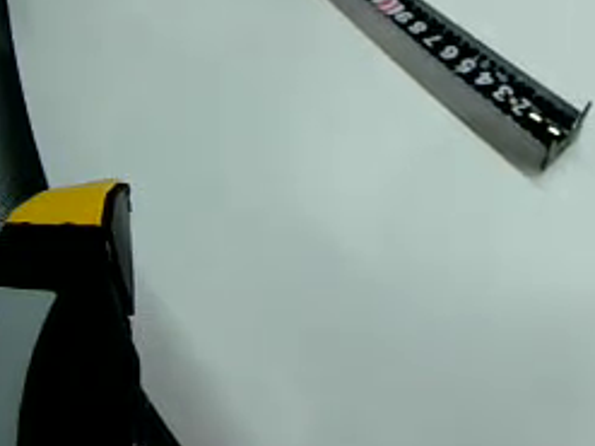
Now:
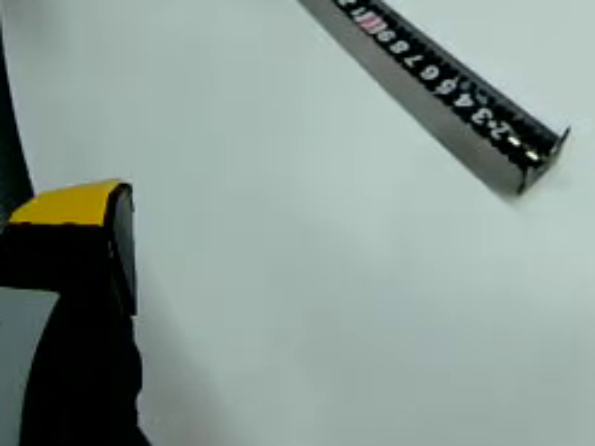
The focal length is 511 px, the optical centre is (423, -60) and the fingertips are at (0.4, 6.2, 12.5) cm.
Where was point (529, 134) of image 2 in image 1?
[550, 109]
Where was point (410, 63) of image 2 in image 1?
[429, 44]
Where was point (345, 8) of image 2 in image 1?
out of view
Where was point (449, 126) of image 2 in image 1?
[470, 104]
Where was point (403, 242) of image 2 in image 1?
[408, 233]
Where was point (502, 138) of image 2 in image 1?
[523, 114]
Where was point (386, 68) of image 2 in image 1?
[405, 49]
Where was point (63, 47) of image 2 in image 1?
[67, 39]
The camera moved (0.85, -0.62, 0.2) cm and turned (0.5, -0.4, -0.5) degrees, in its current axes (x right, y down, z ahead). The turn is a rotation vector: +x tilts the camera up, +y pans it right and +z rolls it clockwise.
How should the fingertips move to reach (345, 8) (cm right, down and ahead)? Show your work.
Same point in image 1: out of view, so can't triangulate
Depth ≈ 24.0 cm
Right of the camera = (x - centre x) · depth / focal length = (345 - 423) · 24.0 / 511 = -3.7 cm
Down from the camera = (y - centre y) · depth / focal length = (8 - (-60)) · 24.0 / 511 = 3.2 cm
From the fingertips = (right, down, depth) - fingertips = (-3.7, 3.2, 24.0) - (0.4, 6.2, 12.5) = (-4.1, -3.0, 11.5) cm
Between the fingers? no
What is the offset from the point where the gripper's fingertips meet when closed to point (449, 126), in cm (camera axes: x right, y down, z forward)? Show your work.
Same point in image 1: (470, 104)
Lens distortion: small
Without the rotation = (470, 104) rotated by (-0.5, 0.4, 0.5) degrees = (472, 109)
Parallax in x = 472 - 449 = 23 px
Pixels from centre = 472 - 423 = 49 px
Depth = (focal length · move right - pixels from centre · move ahead) / parallax = (511 · 0.85 - 49 · 0.2) / 23 = (434.35 - 9.8) / 23 = 424.55 / 23 = 18.5 cm
Right of the camera ≈ 1.0 cm
Down from the camera ≈ 7.0 cm
From the fingertips = (right, down, depth) - fingertips = (1.0, 7.0, 18.5) - (0.4, 6.2, 12.5) = (0.6, 0.8, 6.0) cm
Between the fingers? no
